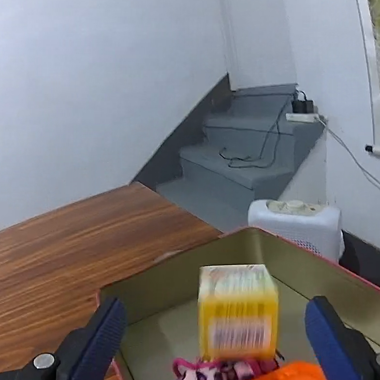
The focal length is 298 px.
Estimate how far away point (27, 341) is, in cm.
26.7
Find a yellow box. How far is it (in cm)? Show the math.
Pixel: (237, 313)
Edge pixels: (198, 312), (279, 311)
Size in the image = sqrt((279 - 198)^2 + (312 - 311)^2) = 81 px
True size ≈ 4.5 cm
Depth = focal length * true size / size in the image = 298 * 4.5 / 81 = 16.6 cm
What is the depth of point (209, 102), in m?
1.947
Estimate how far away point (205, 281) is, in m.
0.173
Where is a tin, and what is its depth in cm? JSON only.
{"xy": [365, 284], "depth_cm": 20.5}
